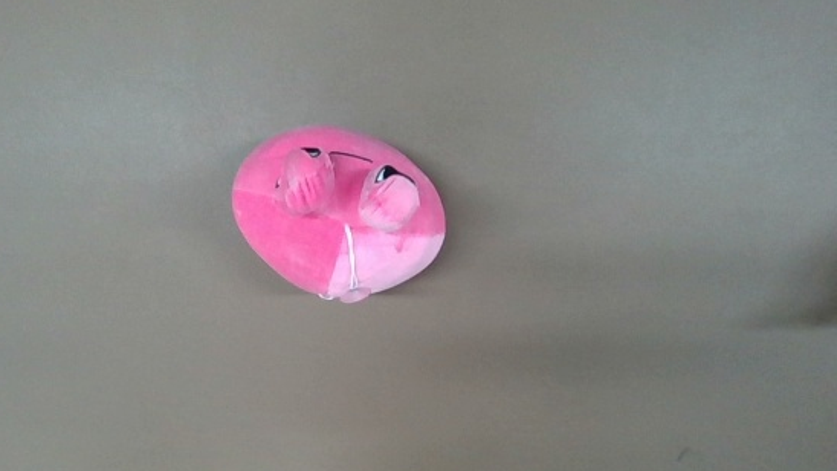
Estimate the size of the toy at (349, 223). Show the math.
Physical size: about 16.7 cm
Endpoints: (267, 141), (407, 280)
Size in pixels = sqrt((407 - 267)^2 + (280 - 141)^2) = 197 px
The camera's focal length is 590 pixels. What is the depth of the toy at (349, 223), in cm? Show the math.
Depth = focal length * physical size / size in pixels = 590 * 16.7 / 197 = 50.0 cm
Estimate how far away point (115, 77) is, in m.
0.586
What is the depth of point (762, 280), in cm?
60.3
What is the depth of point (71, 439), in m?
0.664
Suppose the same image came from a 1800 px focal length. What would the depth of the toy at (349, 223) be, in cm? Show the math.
Depth = focal length * physical size / size in pixels = 1800 * 16.7 / 197 = 152.6 cm
